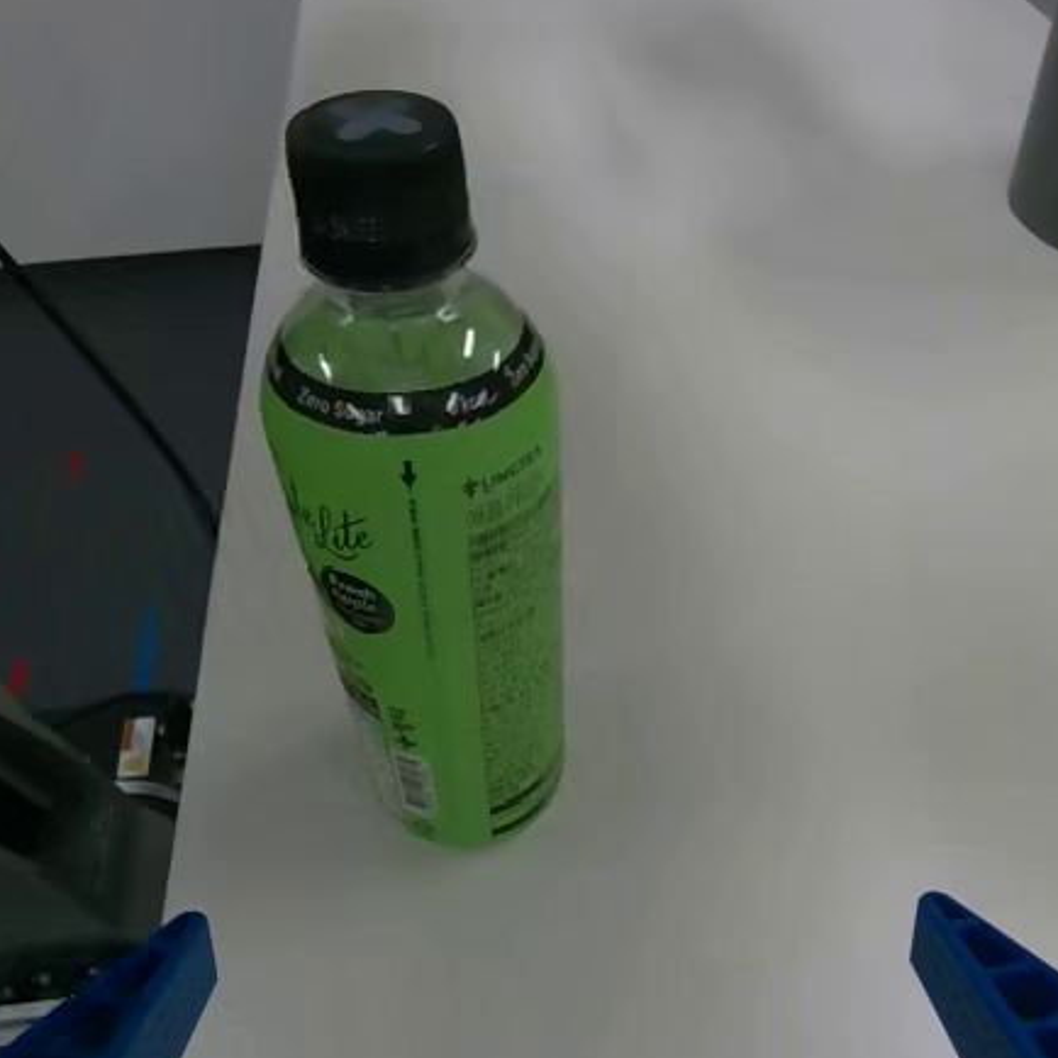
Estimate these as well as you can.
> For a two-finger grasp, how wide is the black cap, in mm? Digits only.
29
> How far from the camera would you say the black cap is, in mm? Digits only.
156
